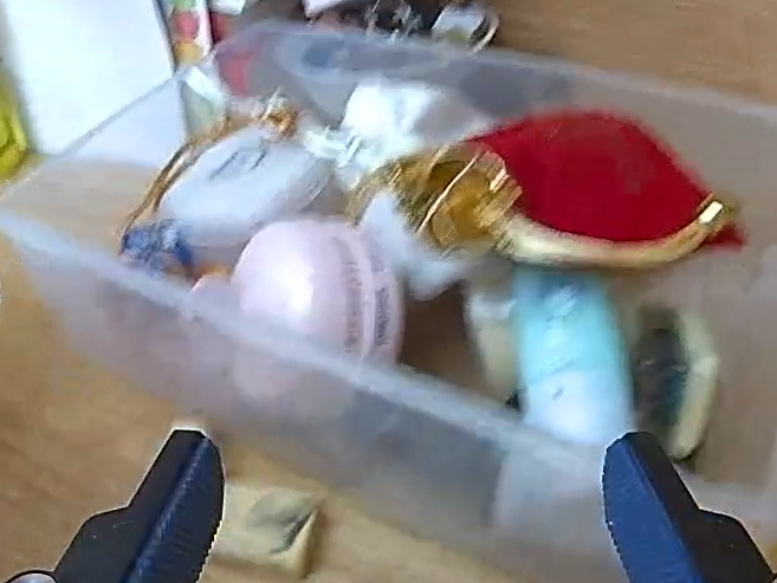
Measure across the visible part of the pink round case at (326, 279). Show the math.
Real size ≈ 5.2 cm
Opposite edges: (245, 245), (403, 312)
Apparent size = sqrt((403 - 245)^2 + (312 - 245)^2) = 172 px
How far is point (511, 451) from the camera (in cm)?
14.4
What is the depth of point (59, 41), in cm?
35.1
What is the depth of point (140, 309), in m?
0.201
